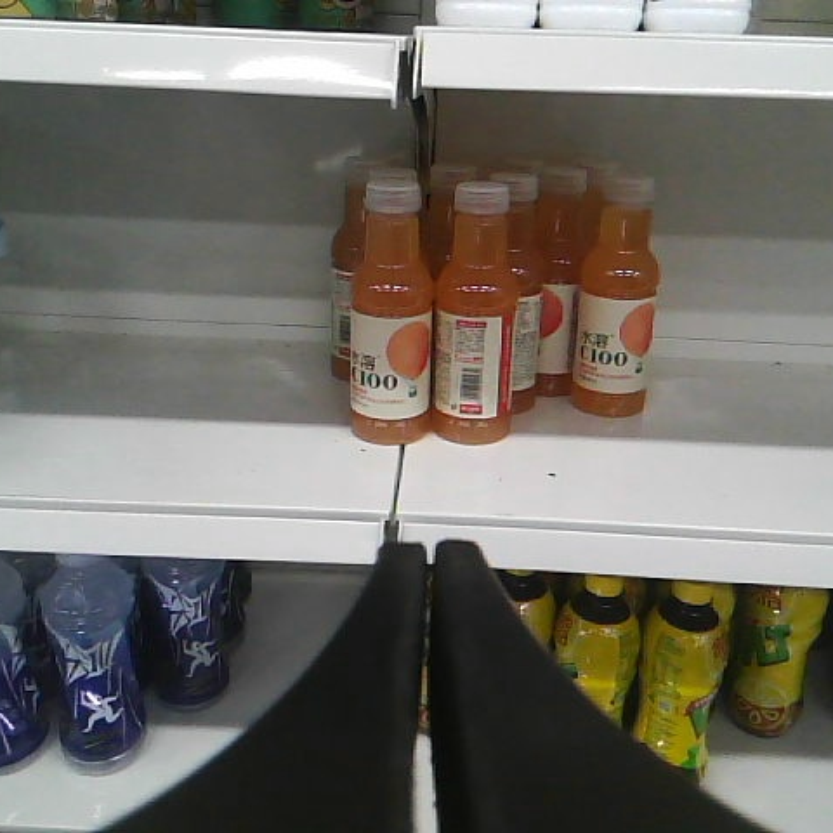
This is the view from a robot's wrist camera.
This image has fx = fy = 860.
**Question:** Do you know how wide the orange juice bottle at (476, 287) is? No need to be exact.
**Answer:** Roughly 2 in.

